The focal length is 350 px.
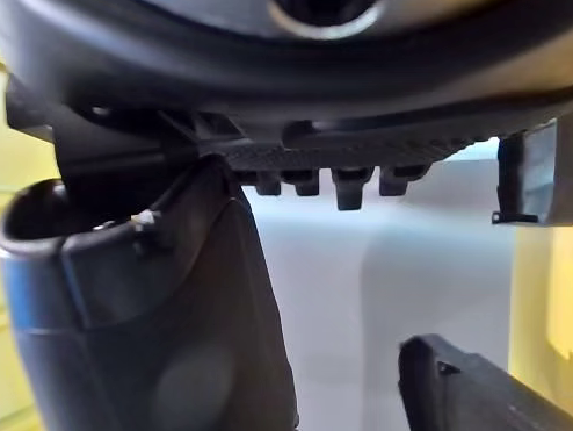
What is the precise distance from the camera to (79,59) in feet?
0.206

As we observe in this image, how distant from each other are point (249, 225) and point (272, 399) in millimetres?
36

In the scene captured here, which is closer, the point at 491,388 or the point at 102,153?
the point at 102,153

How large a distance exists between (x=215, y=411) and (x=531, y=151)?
0.098 meters

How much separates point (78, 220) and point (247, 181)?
1.63 inches

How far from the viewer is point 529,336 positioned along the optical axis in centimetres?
11.7

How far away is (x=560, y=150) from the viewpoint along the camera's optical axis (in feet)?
0.281

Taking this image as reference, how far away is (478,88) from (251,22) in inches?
2.13

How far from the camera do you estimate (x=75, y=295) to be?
1.93 inches

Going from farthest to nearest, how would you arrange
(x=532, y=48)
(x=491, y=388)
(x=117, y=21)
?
(x=491, y=388) > (x=117, y=21) > (x=532, y=48)

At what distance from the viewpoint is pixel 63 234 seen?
0.185 ft

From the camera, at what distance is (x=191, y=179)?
0.060 m

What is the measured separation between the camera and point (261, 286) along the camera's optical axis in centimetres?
7.1

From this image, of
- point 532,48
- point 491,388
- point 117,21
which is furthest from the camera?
point 491,388

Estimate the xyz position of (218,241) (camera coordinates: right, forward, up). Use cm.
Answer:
(-1.2, 6.3, -0.5)

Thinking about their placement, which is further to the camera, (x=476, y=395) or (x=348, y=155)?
(x=476, y=395)

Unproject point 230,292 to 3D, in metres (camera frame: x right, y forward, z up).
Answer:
(-0.010, 0.063, -0.014)

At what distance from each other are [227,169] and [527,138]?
0.080m

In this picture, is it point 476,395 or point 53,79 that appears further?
point 476,395

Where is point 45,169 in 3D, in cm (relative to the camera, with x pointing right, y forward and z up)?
(-9.7, 14.3, 1.9)

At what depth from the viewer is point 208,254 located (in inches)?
2.37

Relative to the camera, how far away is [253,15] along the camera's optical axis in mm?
79
